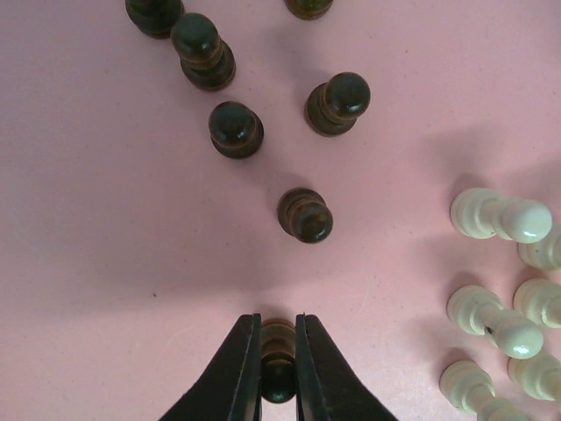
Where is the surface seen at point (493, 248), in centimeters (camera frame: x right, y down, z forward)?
(7.3, 1.2, 11.5)

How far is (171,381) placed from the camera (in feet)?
0.377

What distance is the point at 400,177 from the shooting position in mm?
111

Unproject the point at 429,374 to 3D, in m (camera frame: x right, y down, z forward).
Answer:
(0.053, 0.056, 0.119)

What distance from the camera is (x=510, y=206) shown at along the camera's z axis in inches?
3.63

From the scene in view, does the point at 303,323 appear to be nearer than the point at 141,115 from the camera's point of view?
Yes

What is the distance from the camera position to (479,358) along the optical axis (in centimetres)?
11.9

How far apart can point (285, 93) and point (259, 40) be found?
0.70 inches

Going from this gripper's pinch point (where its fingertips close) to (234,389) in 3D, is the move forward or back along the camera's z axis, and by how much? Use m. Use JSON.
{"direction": "back", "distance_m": 0.038}

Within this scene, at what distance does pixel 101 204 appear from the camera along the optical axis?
0.108 metres

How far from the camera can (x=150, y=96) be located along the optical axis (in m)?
0.105

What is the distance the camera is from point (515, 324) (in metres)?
0.093

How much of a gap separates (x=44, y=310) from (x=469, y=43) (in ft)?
0.529

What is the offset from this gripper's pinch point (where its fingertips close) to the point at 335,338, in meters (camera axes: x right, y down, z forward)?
(0.019, 0.009, 0.021)

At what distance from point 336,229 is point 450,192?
4.0 centimetres

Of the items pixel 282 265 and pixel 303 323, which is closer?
pixel 303 323

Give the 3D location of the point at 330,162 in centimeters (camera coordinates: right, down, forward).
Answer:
(1.7, -1.6, 11.0)

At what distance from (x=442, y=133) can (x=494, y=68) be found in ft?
0.087

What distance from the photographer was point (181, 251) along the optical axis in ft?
0.362

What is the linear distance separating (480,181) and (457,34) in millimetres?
48

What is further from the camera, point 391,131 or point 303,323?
point 391,131

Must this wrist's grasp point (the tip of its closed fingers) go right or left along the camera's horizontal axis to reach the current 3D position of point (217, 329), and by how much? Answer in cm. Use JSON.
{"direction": "left", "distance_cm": 2.0}

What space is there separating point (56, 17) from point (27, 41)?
1.1 centimetres

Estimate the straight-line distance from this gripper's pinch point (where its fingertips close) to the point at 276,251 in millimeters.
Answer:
27

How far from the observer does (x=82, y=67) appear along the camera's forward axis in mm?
103
